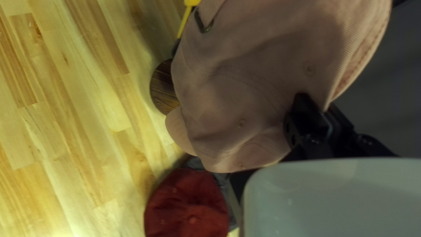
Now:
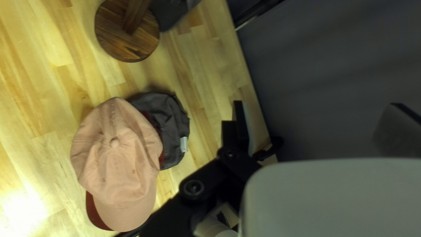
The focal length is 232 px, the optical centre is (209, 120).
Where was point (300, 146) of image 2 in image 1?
hidden
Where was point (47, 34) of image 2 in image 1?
[107, 101]
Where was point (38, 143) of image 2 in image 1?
[99, 213]
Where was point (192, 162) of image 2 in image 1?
hidden
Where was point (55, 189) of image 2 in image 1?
out of view
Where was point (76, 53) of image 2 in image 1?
[133, 116]
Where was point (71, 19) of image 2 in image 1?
[128, 85]
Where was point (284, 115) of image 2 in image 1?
hidden
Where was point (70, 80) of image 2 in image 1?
[129, 144]
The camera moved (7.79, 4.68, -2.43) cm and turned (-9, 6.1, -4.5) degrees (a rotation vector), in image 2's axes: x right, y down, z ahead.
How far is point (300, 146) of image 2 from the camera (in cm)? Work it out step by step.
In image 1: hidden, so can't triangulate
Depth ~ 71.7 cm
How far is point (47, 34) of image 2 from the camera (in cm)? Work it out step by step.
In image 1: (107, 101)
Lens distortion: small
With the camera's turn undone = (107, 101) rotated by (9, -6.1, 4.5) degrees = (76, 52)
Parallax in x = 76 - 47 = 29 px
Pixels from centre = 76 - 209 = -133 px
Depth = (focal length * move right - pixels from centre * move ahead) / parallax = (232 * 7.79 - (-133) * (-2.43)) / 29 = (1807.28 - 323.19) / 29 = 1484.09 / 29 = 51.2 cm
